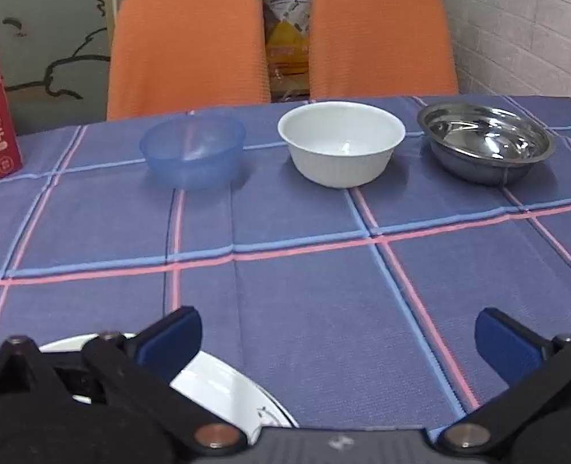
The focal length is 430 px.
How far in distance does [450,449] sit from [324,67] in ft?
3.126

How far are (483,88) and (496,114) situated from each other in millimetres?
746

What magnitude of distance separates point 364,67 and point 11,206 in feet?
2.665

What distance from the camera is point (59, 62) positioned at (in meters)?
1.297

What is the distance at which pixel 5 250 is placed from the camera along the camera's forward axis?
321 mm

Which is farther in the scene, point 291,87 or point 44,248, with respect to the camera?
point 291,87

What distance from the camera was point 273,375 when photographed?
0.234m

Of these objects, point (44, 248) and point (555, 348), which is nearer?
point (555, 348)

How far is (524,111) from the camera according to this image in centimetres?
52.6

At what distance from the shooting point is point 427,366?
232 mm

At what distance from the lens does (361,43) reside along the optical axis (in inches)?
35.93

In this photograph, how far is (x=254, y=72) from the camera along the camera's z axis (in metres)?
0.865

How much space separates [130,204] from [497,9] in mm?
1026

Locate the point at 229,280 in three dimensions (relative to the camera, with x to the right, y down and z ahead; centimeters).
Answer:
(-3.9, 3.4, 29.5)

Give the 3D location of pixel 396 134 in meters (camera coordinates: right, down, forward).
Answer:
(0.101, -0.090, 0.377)

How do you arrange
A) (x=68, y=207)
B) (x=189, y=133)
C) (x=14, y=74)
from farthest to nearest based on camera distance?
(x=14, y=74) → (x=189, y=133) → (x=68, y=207)

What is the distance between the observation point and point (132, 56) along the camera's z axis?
0.852 m

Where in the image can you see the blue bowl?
(193, 149)

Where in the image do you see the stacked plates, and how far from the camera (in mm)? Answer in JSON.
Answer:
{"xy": [228, 391], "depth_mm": 194}
